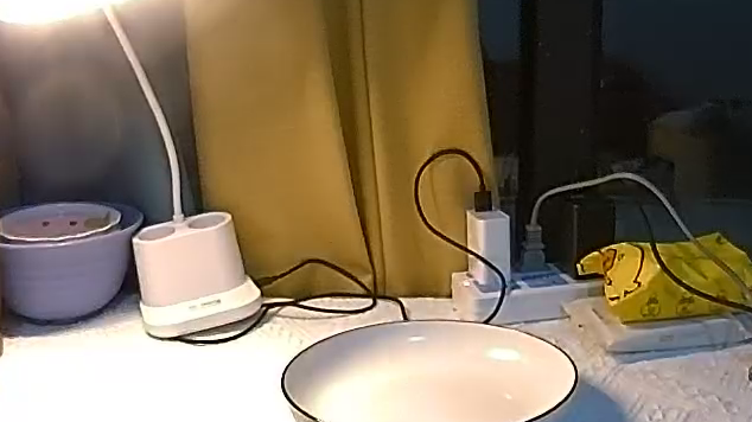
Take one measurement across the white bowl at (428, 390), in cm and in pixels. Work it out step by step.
Physical size: about 17.0 cm
Opposite edges: (284, 394), (572, 394)
Size in pixels = 572 - 284 = 288 px
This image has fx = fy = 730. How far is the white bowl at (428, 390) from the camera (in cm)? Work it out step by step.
Depth = focal length * physical size / size in pixels = 730 * 17.0 / 288 = 43.1 cm
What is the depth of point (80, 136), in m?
0.638
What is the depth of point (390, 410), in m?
0.442
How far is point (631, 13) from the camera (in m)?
0.643
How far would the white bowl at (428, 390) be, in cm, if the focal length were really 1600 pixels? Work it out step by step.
Depth = focal length * physical size / size in pixels = 1600 * 17.0 / 288 = 94.4 cm
